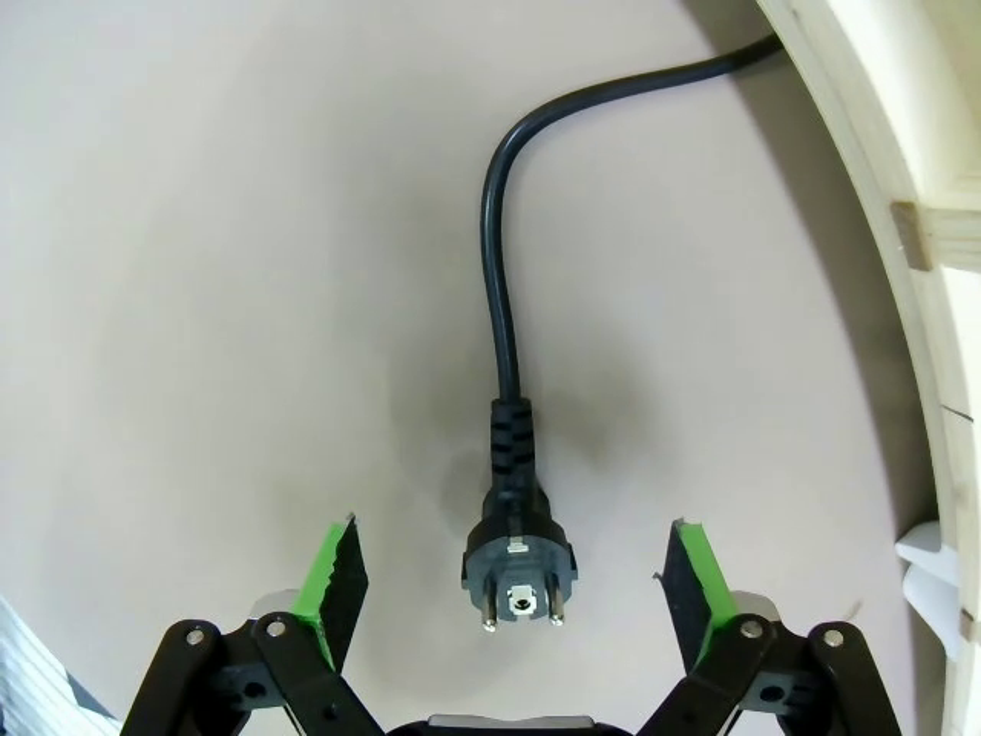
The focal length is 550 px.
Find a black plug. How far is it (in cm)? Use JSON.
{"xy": [518, 560], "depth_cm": 15.9}
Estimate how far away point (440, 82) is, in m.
0.156
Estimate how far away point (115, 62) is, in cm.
14.1
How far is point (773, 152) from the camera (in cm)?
16.7
